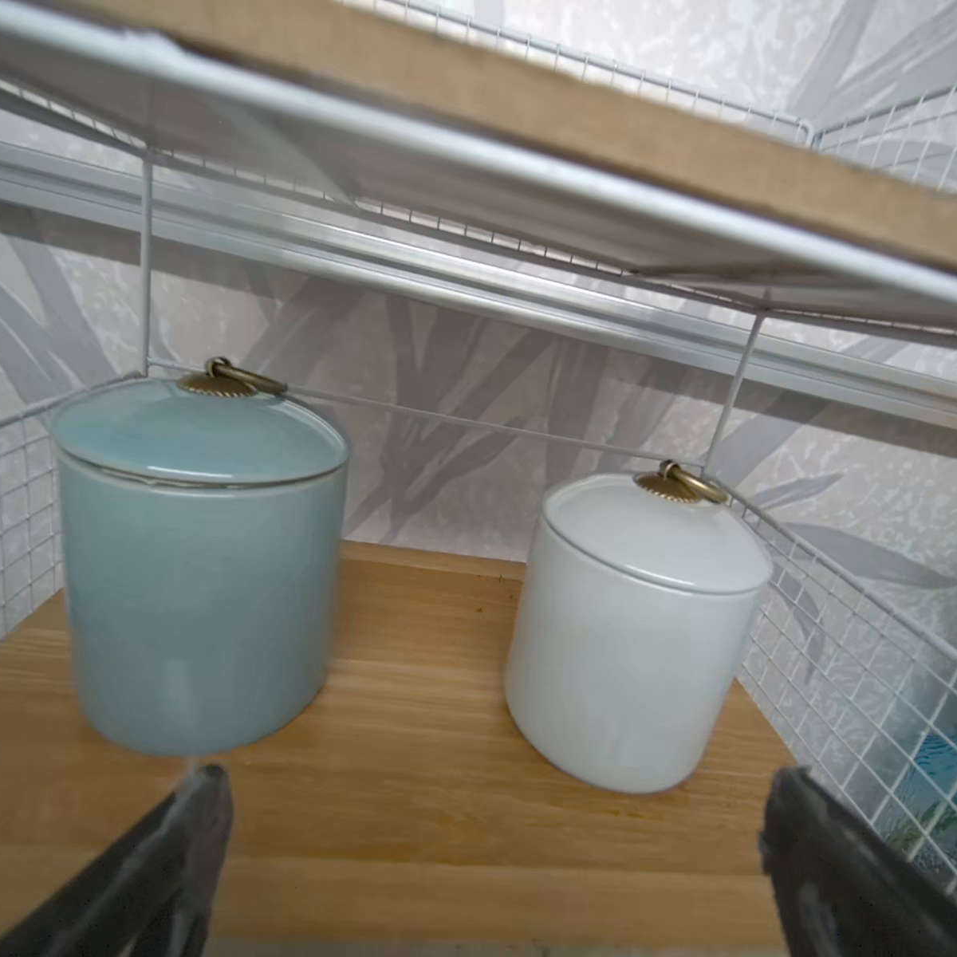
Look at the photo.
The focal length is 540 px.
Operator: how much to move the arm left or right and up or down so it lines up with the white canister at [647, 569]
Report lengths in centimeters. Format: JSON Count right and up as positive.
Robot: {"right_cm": 4.1, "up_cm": 0.1}
